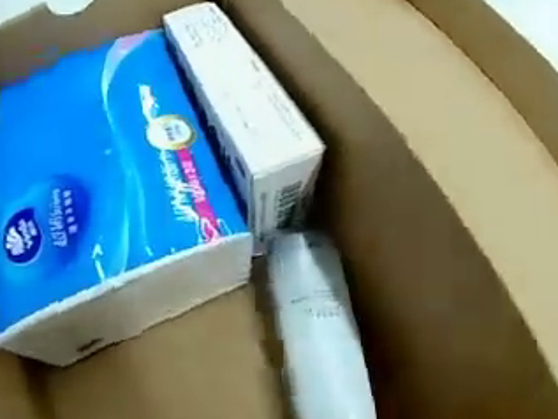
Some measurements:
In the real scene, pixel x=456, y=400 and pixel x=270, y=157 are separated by 9.9 centimeters, point to point.
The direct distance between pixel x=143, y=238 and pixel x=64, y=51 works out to 12.2 centimeters.
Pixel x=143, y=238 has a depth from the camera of 10.6 centimeters.
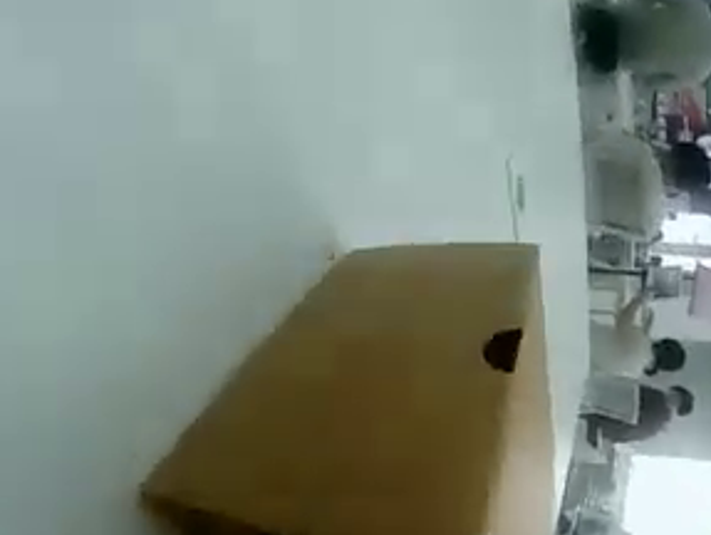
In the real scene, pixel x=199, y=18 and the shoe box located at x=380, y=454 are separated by 15.5 centimeters, point to point.
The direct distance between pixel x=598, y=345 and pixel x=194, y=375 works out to 316.9 centimeters.
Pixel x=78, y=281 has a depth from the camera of 13.1 centimeters.
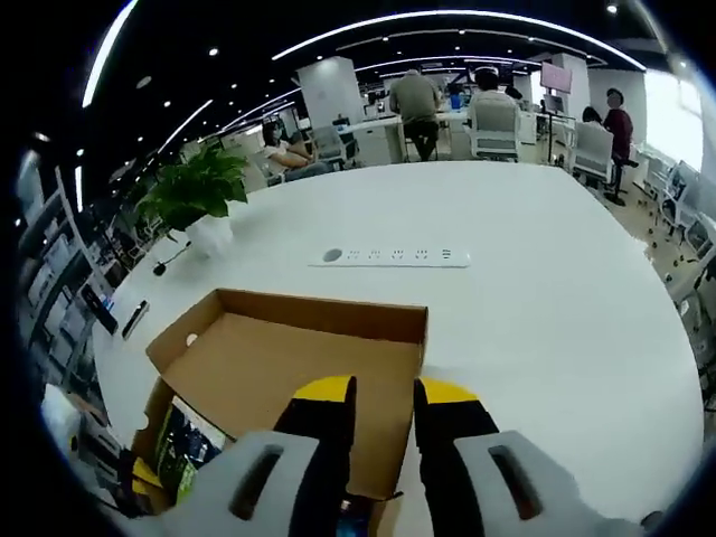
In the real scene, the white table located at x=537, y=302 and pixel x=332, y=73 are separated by 589.8 centimeters, point to point.
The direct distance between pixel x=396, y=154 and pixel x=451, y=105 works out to 246.6 centimeters.
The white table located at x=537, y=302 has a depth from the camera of 26.9 centimeters.
